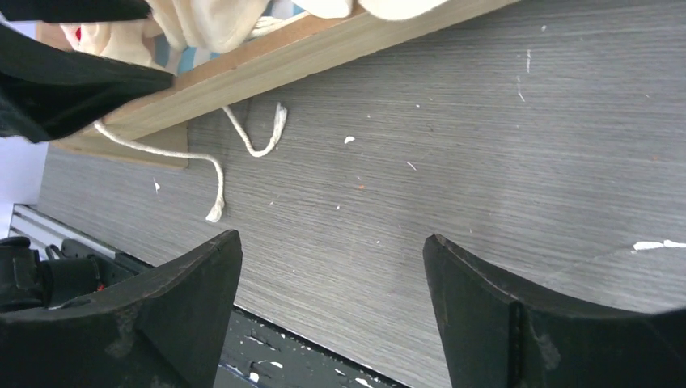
[request] Can you tell me whether the spot at pixel (x=216, y=140) or the spot at pixel (x=504, y=226) is closer to the camera?
[reply] the spot at pixel (x=504, y=226)
[request] Looking from the camera, how much further away is the spot at pixel (x=88, y=140) than the spot at pixel (x=531, y=172)? I need it in centimetres.
[reply] 8.0 centimeters
[request] The spot at pixel (x=531, y=172) to the spot at pixel (x=216, y=140), how far? I need it in centimetres.
[reply] 32.3 centimeters
[request] From the camera's point of view, is the spot at pixel (x=241, y=293) or the spot at pixel (x=507, y=260) farther away?
[reply] the spot at pixel (x=241, y=293)
[request] Please report the distance between the lens and the spot at pixel (x=158, y=101). I need it in centimetres.
[reply] 26.5 centimeters
[request] How far apart are the spot at pixel (x=241, y=293) and the spot at pixel (x=158, y=101) in real space, point to point? I need it in centimetres.
[reply] 20.7 centimeters
